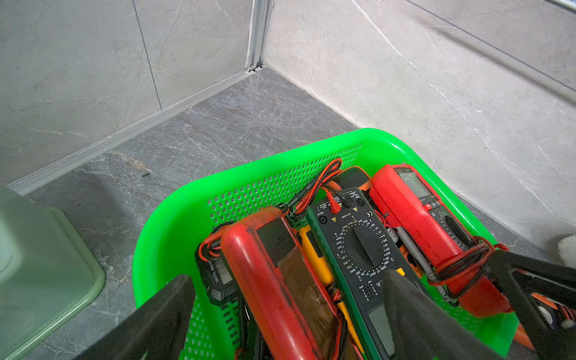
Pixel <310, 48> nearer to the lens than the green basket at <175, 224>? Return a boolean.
false
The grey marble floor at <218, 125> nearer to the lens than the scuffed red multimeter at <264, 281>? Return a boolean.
false
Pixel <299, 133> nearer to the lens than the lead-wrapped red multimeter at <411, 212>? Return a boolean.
false
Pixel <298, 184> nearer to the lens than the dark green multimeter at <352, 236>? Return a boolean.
false
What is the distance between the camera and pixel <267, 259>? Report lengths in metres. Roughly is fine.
0.16 metres
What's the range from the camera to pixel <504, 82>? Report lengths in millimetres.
341 millimetres
